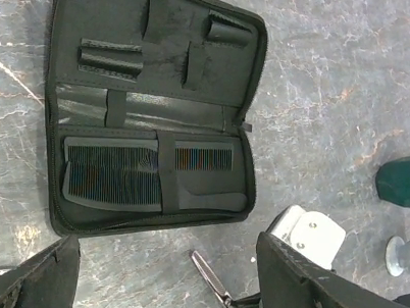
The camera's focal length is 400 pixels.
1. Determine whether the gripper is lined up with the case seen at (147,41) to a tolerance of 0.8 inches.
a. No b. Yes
a. No
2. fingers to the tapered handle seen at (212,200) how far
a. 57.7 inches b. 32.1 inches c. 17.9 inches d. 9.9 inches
d. 9.9 inches
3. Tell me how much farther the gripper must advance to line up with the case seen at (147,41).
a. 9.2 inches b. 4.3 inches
a. 9.2 inches
